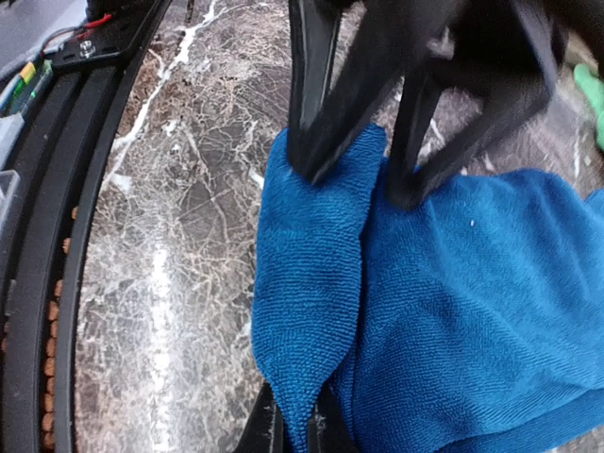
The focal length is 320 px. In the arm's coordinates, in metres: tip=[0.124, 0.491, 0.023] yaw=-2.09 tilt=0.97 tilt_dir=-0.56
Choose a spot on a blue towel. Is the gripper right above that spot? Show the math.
Blue towel: at (447, 316)
Going straight down, the gripper lands at: (294, 391)
Error right in the image ≈ 0.058 m
Error up in the image ≈ 0.024 m
Image right, in the arm's axes = (cos(yaw), sin(yaw)) = (cos(-2.09), sin(-2.09)) = (-0.496, -0.868)
Image up, in the arm's axes = (-sin(yaw), cos(yaw)) = (0.868, -0.496)
Move = error right × image right + error up × image up = 0.058 × (-0.496, -0.868) + 0.024 × (0.868, -0.496) = (-0.008, -0.062) m
New position = tip + move = (0.124, 0.491) + (-0.008, -0.062) = (0.116, 0.429) m
Length of the move = √((-0.008)² + (-0.062)²) = 0.063 m
Lined up (within 0.02 m)? 0.063 ≥ 0.02, so no
